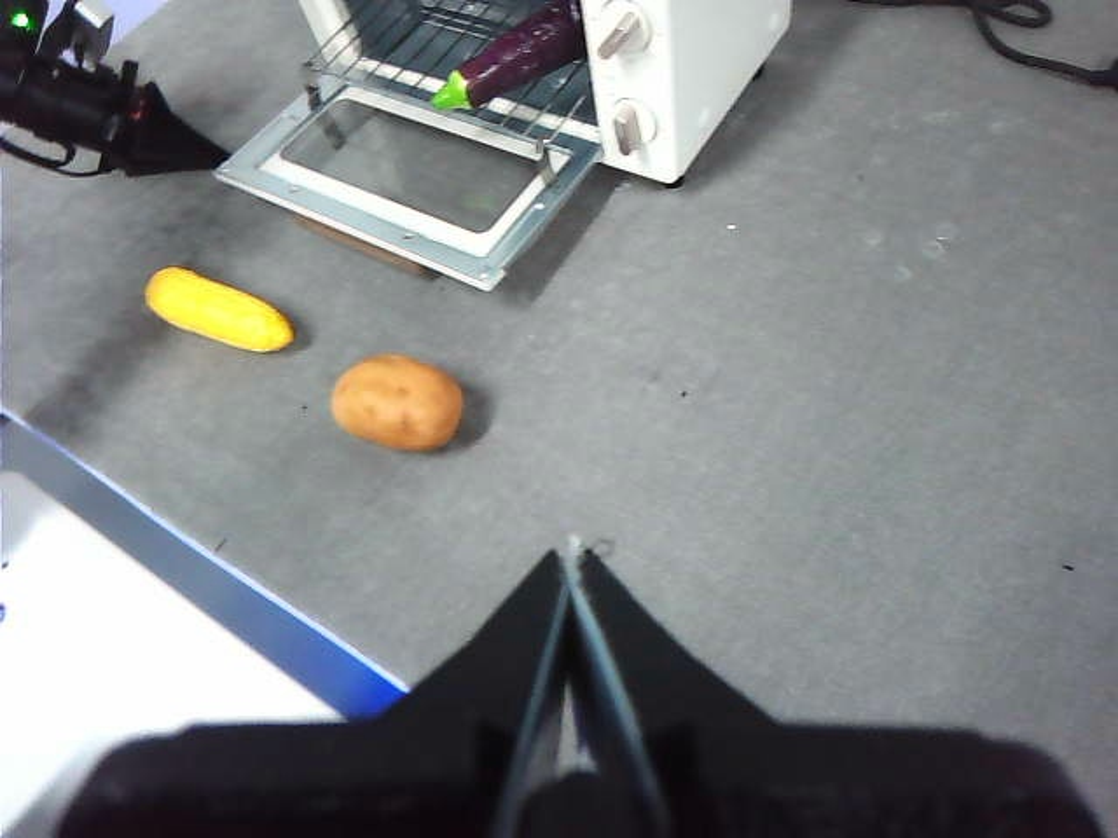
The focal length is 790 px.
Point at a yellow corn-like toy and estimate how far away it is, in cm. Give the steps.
Pixel: (219, 309)
Edges: (209, 339), (230, 287)
Size in pixels = √((230 − 209)² + (339 − 287)²) = 56 px
Physical size ≈ 4.3 cm
Distance = focal length × physical size / size in pixels = 790 × 4.3 / 56 = 60.7 cm
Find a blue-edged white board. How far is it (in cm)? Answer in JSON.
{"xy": [105, 596], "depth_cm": 52.7}
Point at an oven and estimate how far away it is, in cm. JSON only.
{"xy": [699, 72], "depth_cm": 56.0}
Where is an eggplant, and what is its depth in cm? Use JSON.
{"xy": [516, 49], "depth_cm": 58.2}
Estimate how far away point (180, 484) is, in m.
0.563
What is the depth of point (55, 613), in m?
0.524
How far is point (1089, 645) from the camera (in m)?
0.428
